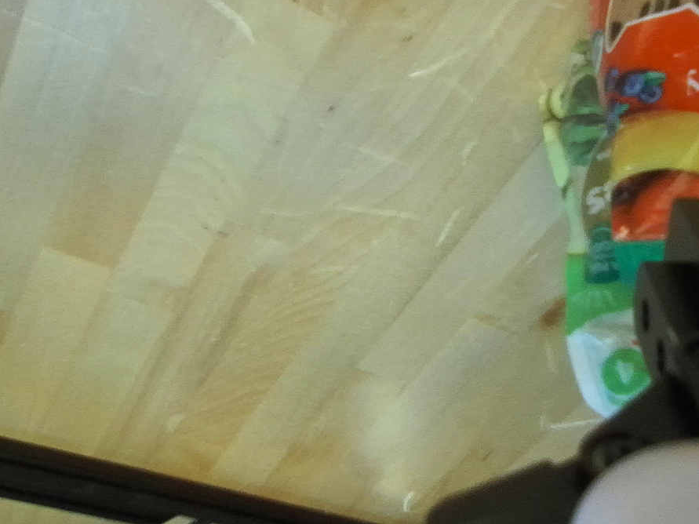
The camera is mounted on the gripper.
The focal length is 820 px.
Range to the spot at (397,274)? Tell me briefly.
Around 34.4 centimeters.

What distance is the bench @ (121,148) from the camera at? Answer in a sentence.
The camera is 30.5 centimeters from the bench @ (121,148).

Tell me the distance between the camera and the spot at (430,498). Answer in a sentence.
It's roughly 46.6 centimeters from the lens.

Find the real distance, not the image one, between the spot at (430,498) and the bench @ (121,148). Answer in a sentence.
The distance is about 26.8 centimeters.

